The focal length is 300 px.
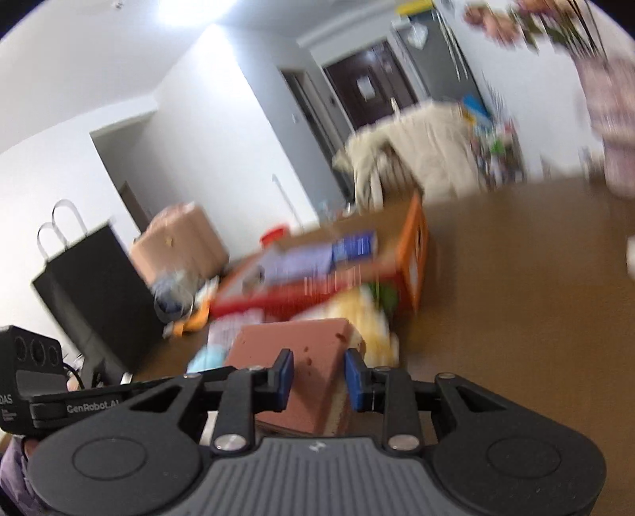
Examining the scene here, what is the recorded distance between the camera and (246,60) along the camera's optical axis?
241.1 centimetres

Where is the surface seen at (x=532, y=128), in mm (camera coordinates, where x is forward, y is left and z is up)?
(996, -1035, 773)

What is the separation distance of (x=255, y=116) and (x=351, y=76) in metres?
2.33

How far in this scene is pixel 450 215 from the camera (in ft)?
1.65

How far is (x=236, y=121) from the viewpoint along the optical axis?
269.7cm

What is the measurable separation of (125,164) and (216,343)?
4.77 meters

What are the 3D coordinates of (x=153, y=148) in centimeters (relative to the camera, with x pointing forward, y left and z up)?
(327.4, 229.2, 190.5)

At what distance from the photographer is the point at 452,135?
88.4cm

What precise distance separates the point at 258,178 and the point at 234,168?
33.0cm

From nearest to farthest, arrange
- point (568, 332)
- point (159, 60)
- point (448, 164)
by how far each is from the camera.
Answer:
point (568, 332) → point (448, 164) → point (159, 60)

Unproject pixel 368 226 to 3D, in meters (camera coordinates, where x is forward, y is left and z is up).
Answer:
(0.526, -0.089, 0.109)

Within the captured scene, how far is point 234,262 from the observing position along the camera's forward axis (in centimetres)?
93.0

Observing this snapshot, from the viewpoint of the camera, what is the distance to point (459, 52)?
1.87 metres

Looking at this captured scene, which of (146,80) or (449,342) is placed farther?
(146,80)

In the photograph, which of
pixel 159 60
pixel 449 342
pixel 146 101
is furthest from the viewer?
pixel 146 101

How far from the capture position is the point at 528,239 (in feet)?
1.09

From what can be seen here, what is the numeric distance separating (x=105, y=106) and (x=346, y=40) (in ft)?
11.77

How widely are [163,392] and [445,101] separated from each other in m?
3.15

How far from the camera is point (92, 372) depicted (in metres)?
0.55

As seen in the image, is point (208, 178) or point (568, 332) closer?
point (568, 332)

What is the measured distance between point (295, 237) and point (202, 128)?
312.9 cm

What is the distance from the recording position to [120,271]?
2.085 ft

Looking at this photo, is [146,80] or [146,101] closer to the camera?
[146,80]
